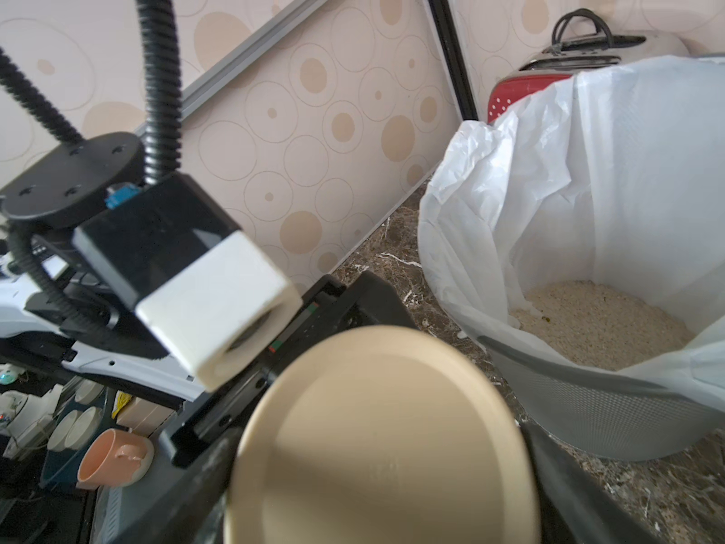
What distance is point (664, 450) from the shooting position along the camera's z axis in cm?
27.2

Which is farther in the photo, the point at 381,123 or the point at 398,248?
the point at 381,123

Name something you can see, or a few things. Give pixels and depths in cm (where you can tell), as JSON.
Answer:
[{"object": "grey mesh bin", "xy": [599, 415]}, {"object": "round beige lid", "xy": [382, 448], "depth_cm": 9.1}]

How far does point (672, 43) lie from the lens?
391 mm

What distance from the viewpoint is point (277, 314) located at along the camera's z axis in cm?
8.5

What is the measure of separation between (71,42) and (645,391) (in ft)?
2.406

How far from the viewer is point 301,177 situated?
70.4cm

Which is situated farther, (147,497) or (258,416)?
(147,497)

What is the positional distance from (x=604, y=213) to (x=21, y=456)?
162.3 centimetres

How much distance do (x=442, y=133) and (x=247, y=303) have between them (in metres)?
0.891

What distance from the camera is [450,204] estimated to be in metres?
0.273

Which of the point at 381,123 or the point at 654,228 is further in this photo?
the point at 381,123

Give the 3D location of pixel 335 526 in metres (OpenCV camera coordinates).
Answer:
(-0.007, 0.065, 0.085)

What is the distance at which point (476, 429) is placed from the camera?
8.9cm

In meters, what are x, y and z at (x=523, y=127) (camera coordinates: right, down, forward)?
(0.147, -0.123, 0.266)

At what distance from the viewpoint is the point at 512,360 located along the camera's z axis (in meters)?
0.164

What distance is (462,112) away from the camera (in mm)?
833

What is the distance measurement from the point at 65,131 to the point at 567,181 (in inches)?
14.42
